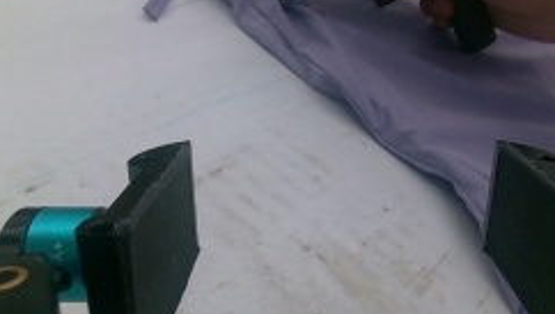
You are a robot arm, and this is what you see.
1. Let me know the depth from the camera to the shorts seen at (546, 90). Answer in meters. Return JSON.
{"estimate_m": 0.323}
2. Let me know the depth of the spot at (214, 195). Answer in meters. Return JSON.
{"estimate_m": 0.217}
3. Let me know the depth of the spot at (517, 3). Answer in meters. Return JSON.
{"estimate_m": 0.283}
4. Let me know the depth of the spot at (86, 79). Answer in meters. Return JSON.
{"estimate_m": 0.259}
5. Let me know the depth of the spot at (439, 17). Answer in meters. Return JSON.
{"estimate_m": 0.319}
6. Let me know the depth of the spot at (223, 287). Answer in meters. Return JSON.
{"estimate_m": 0.184}
